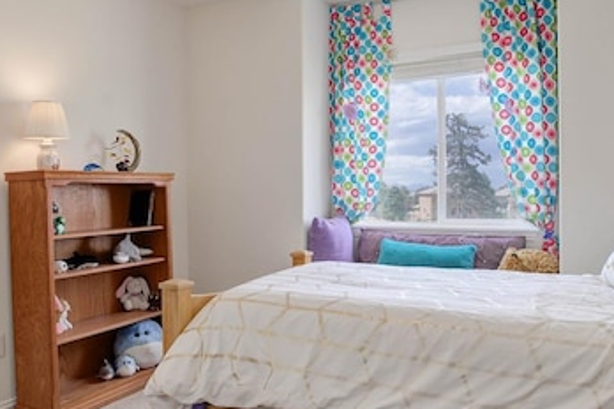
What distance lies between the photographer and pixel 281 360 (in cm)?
174

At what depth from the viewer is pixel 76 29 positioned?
3176 millimetres

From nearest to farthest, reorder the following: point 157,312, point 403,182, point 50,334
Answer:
point 50,334 < point 157,312 < point 403,182

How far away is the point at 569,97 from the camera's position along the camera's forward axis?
2902mm

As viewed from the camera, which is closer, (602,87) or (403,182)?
(602,87)

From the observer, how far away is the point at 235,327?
183cm

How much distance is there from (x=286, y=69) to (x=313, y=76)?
218mm

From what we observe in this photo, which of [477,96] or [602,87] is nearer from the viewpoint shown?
[602,87]

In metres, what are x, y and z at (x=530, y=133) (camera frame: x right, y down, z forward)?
(1.50, -0.49, 3.38)

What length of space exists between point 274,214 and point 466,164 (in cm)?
147

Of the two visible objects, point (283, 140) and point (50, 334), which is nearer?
point (50, 334)

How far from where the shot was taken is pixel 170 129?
3928mm

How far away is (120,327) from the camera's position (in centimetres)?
312

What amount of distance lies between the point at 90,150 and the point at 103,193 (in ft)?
0.94

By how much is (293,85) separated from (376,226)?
123 cm

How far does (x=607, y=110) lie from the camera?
111 inches

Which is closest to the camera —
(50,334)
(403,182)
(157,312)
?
(50,334)

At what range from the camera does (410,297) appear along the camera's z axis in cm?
187

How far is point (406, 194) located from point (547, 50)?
1.39m

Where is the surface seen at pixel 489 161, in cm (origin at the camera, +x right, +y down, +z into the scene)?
(132, -32, 364)

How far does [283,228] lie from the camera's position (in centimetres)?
376

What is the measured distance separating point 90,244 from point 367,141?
6.83 feet

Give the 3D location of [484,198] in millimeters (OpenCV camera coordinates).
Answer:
(1288, -51, 3665)
